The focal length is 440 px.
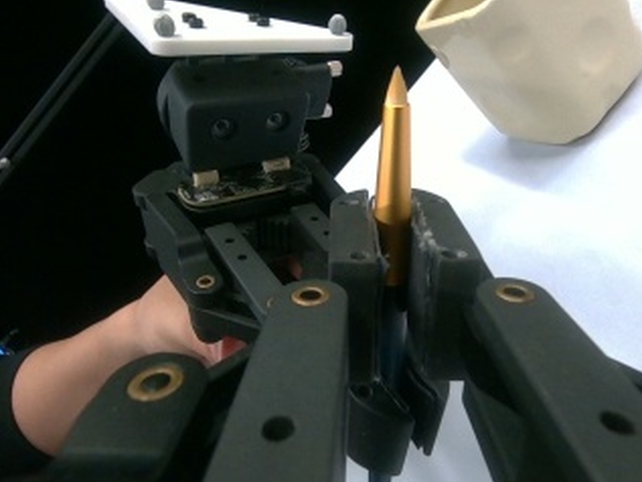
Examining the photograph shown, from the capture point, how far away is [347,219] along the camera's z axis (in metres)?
0.10

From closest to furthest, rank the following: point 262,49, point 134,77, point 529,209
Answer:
point 262,49 < point 529,209 < point 134,77

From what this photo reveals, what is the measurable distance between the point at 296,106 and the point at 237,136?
0.075 ft

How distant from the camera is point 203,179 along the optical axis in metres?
0.16

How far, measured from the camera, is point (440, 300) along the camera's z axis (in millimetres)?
79

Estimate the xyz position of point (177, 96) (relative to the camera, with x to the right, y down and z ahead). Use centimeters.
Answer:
(-4.4, -4.5, 14.1)

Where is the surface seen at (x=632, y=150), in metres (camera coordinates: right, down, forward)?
(0.168, -0.049, 0.224)

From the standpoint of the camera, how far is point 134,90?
0.92 m

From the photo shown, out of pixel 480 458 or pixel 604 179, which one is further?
pixel 604 179

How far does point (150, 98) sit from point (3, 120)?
27.0cm

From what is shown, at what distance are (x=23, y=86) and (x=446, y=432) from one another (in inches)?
39.21

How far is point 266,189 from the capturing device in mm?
162

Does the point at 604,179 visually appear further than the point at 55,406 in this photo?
No

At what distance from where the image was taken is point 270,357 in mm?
62

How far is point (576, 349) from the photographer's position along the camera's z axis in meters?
0.06

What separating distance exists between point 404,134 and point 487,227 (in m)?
0.20

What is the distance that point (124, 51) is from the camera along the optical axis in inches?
35.40

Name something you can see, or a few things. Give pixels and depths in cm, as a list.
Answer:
- cup (533, 59): 22.2 cm
